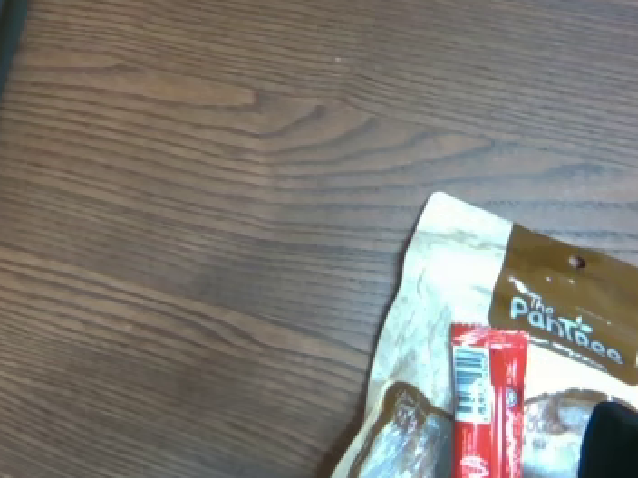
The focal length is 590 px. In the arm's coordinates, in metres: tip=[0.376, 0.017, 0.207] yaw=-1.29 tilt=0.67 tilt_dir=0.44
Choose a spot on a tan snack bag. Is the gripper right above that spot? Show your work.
Tan snack bag: at (631, 341)
Where the gripper would land: (309, 379)
Offset right in the image ≈ 0.149 m
Offset up in the image ≈ 0.020 m
Image right, in the arm's axes = (cos(yaw), sin(yaw)) = (cos(-1.29), sin(-1.29)) = (0.277, -0.961)
Image up, in the arm's axes = (-sin(yaw), cos(yaw)) = (0.961, 0.277)
Move = offset right × image right + offset up × image up = 0.149 × (0.277, -0.961) + 0.020 × (0.961, 0.277) = (0.060, -0.138) m
New position = tip + move = (0.376, 0.017) + (0.060, -0.138) = (0.436, -0.121) m
Length of the move = √(0.060² + (-0.138)²) = 0.150 m
Lined up (within 0.02 m)? 0.150 ≥ 0.02, so no
